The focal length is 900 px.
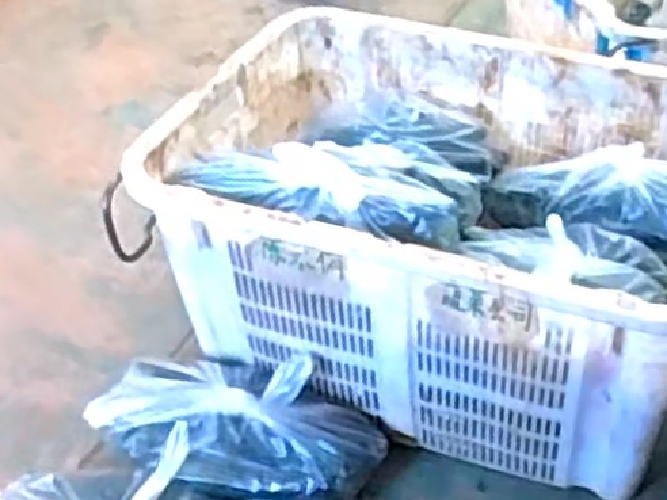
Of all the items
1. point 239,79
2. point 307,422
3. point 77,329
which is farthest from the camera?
point 77,329

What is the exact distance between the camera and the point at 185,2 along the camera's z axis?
7.508ft

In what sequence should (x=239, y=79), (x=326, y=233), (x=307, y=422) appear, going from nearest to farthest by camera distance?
(x=326, y=233) → (x=307, y=422) → (x=239, y=79)

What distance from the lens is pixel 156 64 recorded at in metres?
2.051

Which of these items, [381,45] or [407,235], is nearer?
[407,235]

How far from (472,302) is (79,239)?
33.47 inches

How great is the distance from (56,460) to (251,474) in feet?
0.985

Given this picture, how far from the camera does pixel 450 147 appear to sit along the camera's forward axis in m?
1.226

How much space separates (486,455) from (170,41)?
1.364m

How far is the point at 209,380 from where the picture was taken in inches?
43.99

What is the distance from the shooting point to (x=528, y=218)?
1.170 metres

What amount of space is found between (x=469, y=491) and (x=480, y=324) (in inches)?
10.76

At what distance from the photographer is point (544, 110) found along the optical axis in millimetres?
1246

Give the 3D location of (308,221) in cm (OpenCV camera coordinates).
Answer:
(-2.5, -2.9, 94.4)

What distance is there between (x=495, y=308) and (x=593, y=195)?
303 millimetres

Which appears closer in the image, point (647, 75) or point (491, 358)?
point (491, 358)

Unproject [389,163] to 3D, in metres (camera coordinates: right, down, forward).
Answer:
(0.072, -0.109, 1.141)

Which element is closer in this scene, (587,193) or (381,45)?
(587,193)

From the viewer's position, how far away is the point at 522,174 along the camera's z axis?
1.195m

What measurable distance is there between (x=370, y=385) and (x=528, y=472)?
224 millimetres

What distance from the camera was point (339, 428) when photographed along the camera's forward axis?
3.487ft

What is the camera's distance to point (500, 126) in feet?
4.210

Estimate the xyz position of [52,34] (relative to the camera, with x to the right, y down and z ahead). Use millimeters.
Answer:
(-630, -486, 2172)
